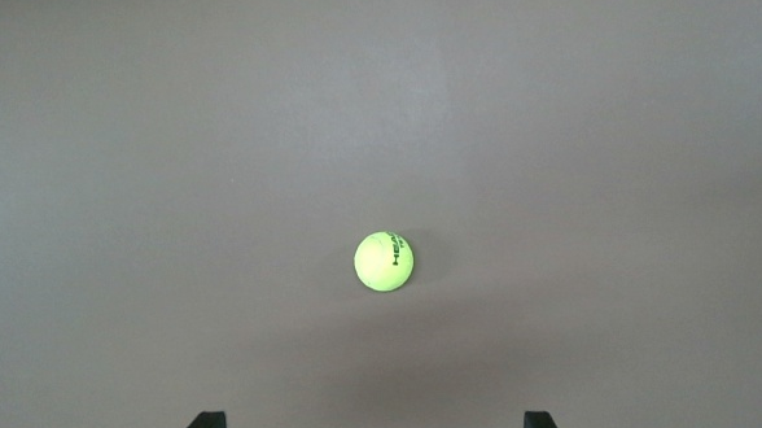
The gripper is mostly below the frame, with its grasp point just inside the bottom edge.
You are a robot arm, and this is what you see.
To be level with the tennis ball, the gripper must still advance 14.7 inches.
